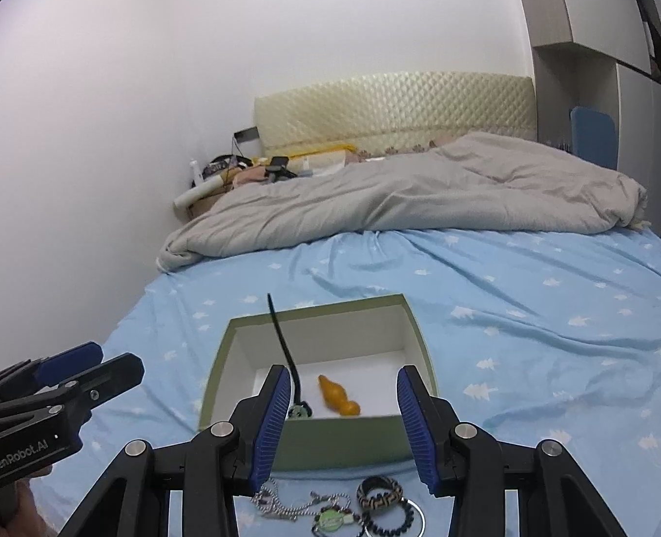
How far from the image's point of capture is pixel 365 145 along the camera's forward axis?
5.548 feet

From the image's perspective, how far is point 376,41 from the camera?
1424mm

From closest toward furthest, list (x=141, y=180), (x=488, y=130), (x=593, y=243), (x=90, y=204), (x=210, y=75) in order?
(x=593, y=243), (x=90, y=204), (x=141, y=180), (x=488, y=130), (x=210, y=75)

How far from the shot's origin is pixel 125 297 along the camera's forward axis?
114.6 cm

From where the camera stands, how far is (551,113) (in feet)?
4.38

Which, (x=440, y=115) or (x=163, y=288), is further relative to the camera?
(x=440, y=115)

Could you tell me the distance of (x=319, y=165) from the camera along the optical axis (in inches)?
57.65

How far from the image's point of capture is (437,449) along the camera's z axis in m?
0.07

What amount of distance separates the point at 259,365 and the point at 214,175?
1640 millimetres

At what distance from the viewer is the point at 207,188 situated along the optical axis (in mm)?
1579

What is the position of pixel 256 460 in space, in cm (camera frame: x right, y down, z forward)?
(-2.0, 5.0, 6.5)

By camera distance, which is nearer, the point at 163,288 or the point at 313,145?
the point at 163,288

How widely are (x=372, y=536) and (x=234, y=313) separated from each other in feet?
1.60

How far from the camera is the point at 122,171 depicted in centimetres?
114.2

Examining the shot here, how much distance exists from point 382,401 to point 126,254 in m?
1.33

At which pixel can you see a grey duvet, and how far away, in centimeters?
(391, 204), 75.2 centimeters

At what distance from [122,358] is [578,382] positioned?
499 millimetres

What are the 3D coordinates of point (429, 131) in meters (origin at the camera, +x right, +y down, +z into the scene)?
(0.574, -0.820, 1.578)
